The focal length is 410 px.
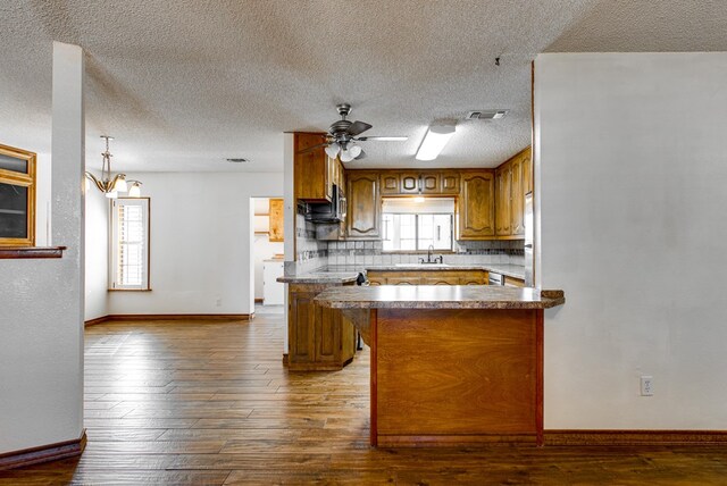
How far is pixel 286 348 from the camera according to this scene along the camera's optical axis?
4125 millimetres

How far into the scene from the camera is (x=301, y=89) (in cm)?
299

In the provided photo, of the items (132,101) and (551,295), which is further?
(132,101)

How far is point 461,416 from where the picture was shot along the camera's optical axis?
8.02 feet

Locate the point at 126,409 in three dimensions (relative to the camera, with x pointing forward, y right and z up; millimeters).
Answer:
(3018, -1751, -1230)

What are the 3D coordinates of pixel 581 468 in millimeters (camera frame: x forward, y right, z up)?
(2186, 1165, -1207)

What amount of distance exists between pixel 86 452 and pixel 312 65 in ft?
8.86

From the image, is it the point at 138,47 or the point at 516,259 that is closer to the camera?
the point at 138,47

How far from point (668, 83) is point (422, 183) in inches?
146

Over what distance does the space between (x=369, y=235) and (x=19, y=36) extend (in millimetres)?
4384

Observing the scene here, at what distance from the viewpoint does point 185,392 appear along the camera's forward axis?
3357mm

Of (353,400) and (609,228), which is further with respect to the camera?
(353,400)

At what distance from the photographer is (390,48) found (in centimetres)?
238

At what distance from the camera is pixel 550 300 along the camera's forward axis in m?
2.31

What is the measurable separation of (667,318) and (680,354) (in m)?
0.23

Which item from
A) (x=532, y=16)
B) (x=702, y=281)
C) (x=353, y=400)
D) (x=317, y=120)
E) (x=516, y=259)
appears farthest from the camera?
(x=516, y=259)

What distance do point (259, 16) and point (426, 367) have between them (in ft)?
7.00

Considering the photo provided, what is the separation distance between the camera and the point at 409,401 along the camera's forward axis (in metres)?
2.45

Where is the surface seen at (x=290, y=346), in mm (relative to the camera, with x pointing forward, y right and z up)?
(3982, -715, -1014)

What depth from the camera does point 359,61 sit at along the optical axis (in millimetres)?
2547

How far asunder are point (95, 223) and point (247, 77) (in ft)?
15.7

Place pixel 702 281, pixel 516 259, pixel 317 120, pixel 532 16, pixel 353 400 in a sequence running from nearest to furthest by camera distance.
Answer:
pixel 532 16
pixel 702 281
pixel 353 400
pixel 317 120
pixel 516 259

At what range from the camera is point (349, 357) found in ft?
13.7
